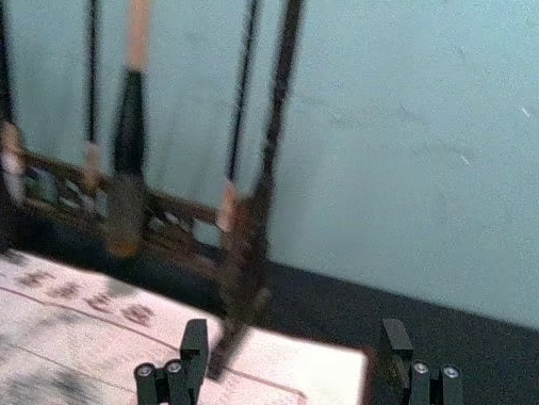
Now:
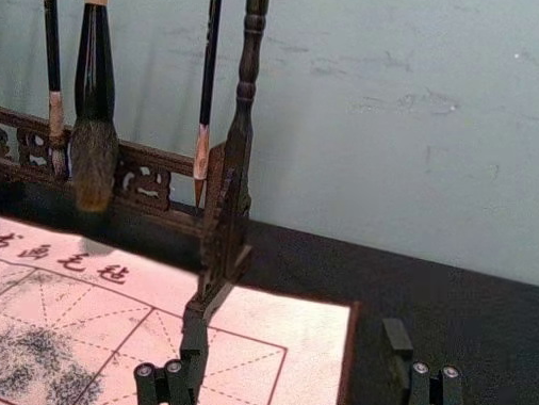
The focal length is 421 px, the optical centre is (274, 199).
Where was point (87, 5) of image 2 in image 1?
[129, 71]
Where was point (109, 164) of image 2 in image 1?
[139, 213]
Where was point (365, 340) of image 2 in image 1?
[381, 386]
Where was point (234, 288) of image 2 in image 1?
[252, 331]
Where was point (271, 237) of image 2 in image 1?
[287, 279]
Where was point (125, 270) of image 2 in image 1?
[150, 312]
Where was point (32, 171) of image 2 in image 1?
[65, 214]
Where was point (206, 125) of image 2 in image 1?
[232, 178]
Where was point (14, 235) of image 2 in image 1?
[44, 273]
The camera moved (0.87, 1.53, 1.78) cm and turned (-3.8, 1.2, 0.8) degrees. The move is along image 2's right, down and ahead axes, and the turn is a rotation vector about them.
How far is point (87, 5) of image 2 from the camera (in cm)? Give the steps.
Same point in image 1: (129, 71)
Lens distortion: small
Without the rotation = (129, 71) rotated by (3.8, -1.2, -0.8) degrees = (114, 41)
Disparity in y = 41 - 5 = 36 px
Pixels from centre = 41 - 199 = -158 px
Depth = (focal length * move down - pixels from centre * move ahead) / disparity = (421 * 1.53 - (-158) * 1.78) / 36 = (644.13 - (-281.24)) / 36 = 925.37 / 36 = 25.7 cm
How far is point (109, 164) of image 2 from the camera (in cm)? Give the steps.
Same point in image 1: (139, 213)
Lens distortion: small
Without the rotation = (139, 213) rotated by (3.8, -1.2, -0.8) degrees = (129, 187)
Disparity in y = 187 - 164 = 23 px
Pixels from centre = 187 - 199 = -12 px
Depth = (focal length * move down - pixels from centre * move ahead) / disparity = (421 * 1.53 - (-12) * 1.78) / 23 = (644.13 - (-21.36)) / 23 = 665.49 / 23 = 28.9 cm
